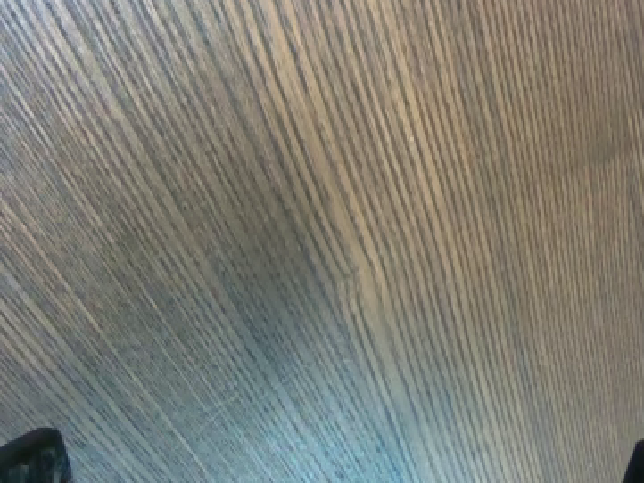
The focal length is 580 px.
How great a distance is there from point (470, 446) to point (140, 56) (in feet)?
0.529

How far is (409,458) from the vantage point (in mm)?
193

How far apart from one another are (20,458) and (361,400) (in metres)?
0.111

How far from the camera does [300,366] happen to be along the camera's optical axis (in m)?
0.168

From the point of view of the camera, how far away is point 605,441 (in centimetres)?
22.0

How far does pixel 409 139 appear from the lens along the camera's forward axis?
153 mm

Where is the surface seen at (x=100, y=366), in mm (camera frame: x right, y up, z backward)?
(-57, -32, -151)

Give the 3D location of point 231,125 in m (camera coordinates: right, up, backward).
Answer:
(-0.021, 0.027, -0.139)

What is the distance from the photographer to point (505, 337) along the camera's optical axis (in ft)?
0.610

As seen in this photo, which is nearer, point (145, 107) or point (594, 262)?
point (145, 107)

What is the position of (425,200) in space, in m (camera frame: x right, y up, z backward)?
(0.029, 0.011, -0.160)

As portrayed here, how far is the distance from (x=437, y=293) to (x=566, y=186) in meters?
0.051

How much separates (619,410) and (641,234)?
0.245 feet

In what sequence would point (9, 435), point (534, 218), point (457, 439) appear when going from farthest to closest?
point (457, 439)
point (534, 218)
point (9, 435)

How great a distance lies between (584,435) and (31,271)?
0.197 metres

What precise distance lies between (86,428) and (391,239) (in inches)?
3.81

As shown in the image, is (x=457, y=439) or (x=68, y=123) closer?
(x=68, y=123)

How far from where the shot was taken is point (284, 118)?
142mm

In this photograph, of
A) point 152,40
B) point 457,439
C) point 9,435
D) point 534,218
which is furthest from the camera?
point 457,439

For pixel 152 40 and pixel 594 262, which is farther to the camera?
pixel 594 262

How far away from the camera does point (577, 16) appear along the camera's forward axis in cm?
15.4

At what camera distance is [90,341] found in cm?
14.8

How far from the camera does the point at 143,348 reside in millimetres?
152
